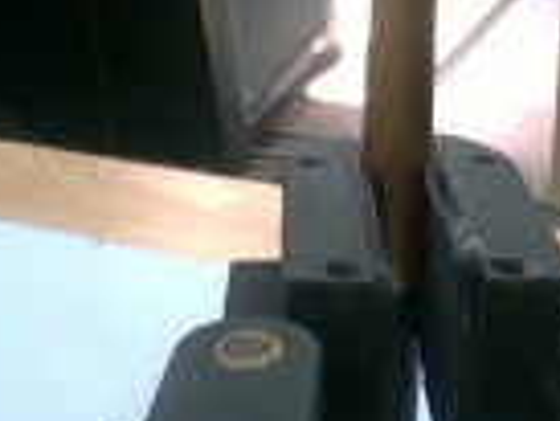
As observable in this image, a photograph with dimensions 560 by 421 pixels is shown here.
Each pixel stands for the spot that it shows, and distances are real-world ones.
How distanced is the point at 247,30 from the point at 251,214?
1.40 meters

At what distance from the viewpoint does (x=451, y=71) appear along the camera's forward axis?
2.24 meters

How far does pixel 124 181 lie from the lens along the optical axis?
505mm

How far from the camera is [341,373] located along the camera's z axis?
8.4cm

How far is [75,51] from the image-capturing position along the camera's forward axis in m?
1.55

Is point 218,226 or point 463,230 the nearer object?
point 463,230

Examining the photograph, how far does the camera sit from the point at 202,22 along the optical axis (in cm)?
162.0

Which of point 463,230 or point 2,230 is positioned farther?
point 2,230

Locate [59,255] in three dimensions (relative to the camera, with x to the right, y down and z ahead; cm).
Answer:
(-10.0, 2.1, 41.3)

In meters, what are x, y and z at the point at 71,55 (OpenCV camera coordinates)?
(-0.353, -0.264, 1.557)

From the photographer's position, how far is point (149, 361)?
0.34 meters

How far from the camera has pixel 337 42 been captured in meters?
2.37

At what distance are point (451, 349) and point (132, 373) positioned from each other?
26.6cm

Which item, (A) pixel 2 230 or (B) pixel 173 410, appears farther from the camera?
(A) pixel 2 230

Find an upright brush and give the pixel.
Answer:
(406, 6)

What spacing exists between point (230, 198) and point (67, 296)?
4.71 inches

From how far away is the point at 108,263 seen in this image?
0.40 m

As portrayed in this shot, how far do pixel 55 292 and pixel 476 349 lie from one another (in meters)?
0.33
